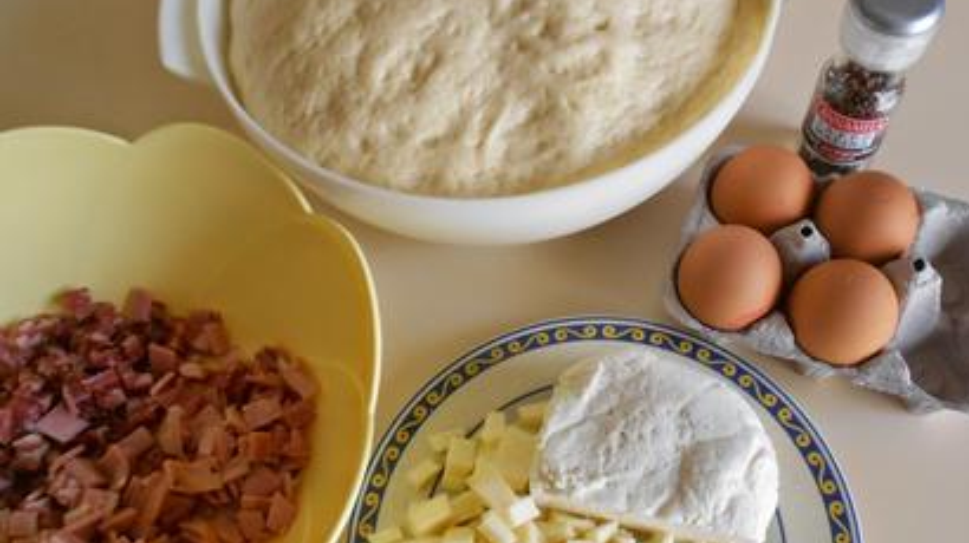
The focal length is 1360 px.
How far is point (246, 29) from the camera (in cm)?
57.9
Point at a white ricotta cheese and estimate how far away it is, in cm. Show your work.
Position in the image: (658, 449)
Endpoints: (549, 411), (776, 492)
Apparent size = √((776 − 549)² + (492 − 411)²) = 241 px
True size ≈ 9.7 cm
Depth = focal length × true size ÷ apparent size = 1360 × 9.7 ÷ 241 = 54.7 cm
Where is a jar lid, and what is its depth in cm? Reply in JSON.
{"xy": [899, 1], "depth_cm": 55.5}
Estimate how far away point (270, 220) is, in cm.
58.5
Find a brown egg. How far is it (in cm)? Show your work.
Position in the image: (729, 277)
Endpoints: (691, 312), (769, 241)
Apparent size = √((769 − 691)² + (312 − 241)²) = 105 px
True size ≈ 4.4 cm
Depth = focal length × true size ÷ apparent size = 1360 × 4.4 ÷ 105 = 57.0 cm
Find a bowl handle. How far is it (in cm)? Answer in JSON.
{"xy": [180, 31], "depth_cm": 58.4}
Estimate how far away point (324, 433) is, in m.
0.546
